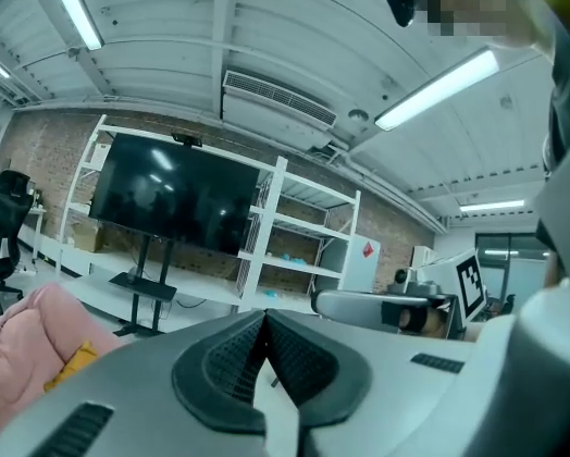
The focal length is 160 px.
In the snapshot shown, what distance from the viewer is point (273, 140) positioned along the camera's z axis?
2032 millimetres

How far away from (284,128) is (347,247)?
160.9cm

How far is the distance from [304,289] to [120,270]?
222.3 centimetres

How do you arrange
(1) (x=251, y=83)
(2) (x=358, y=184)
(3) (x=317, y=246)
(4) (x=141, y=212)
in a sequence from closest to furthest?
1. (4) (x=141, y=212)
2. (1) (x=251, y=83)
3. (3) (x=317, y=246)
4. (2) (x=358, y=184)

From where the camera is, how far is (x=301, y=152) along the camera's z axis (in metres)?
2.20

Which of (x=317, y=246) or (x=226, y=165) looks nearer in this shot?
(x=226, y=165)

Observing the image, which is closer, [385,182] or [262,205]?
[262,205]

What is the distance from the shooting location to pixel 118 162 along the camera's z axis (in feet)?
2.71

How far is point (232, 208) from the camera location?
116.8cm

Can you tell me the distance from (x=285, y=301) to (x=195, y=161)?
159.1cm

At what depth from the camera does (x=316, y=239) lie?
7.909 feet

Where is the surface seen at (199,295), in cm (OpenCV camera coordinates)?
(-71.6, 57.5, 121.5)

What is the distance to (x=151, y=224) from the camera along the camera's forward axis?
93.8 cm

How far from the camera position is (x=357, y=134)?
2106mm

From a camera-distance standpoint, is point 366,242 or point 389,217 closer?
point 366,242

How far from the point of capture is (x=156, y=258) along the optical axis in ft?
5.24

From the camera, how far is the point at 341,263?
1.89 meters

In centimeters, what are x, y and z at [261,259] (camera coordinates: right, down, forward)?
(-20.5, 27.6, 142.5)

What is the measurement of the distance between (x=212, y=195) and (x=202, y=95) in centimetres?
177.4

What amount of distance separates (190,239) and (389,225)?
3.49 metres

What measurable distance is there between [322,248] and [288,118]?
173.6 cm

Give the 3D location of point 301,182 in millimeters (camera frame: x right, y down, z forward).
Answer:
(172, -460, 1611)

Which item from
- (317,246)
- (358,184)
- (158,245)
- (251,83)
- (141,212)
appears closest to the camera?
(141,212)
